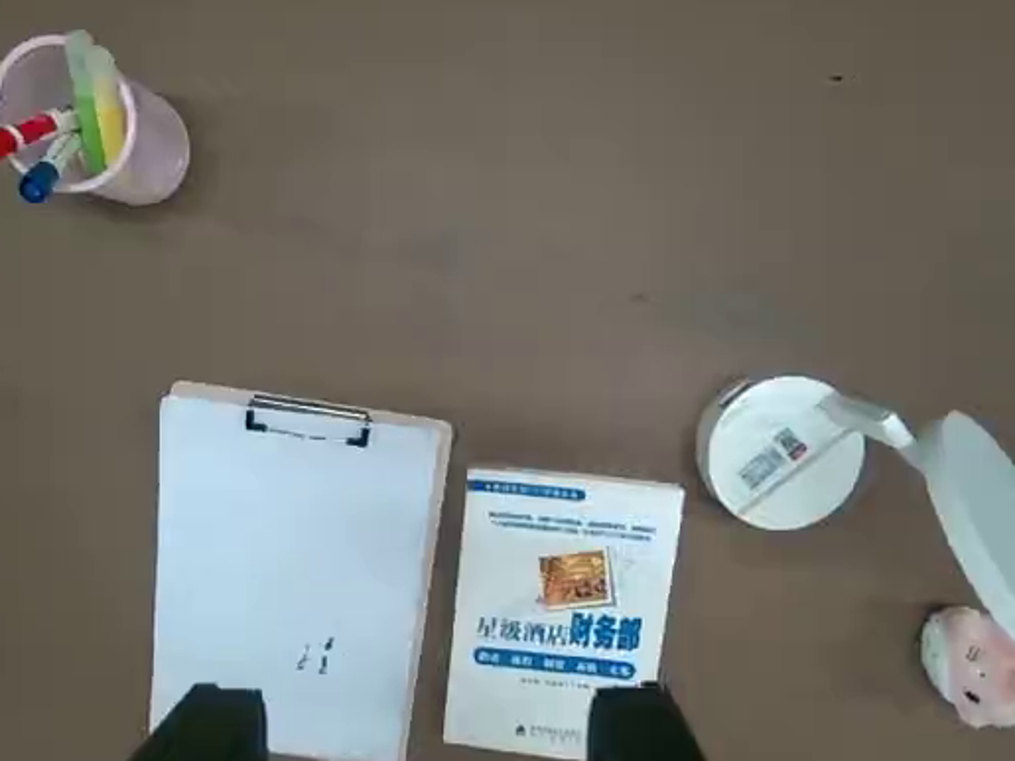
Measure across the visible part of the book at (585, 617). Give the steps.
Real size ≈ 17.0 cm
Opposite edges: (455, 605), (663, 625)
Size in pixels = √((663 − 455)² + (625 − 605)²) = 209 px
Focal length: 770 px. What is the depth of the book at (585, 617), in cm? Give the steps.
Distance from the camera = focal length × real size / size in pixels = 770 × 17.0 / 209 = 62.6 cm
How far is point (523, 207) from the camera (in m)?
0.57
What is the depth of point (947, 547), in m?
0.62
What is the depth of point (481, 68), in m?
0.55
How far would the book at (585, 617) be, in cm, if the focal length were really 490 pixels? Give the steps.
Distance from the camera = focal length × real size / size in pixels = 490 × 17.0 / 209 = 39.9 cm
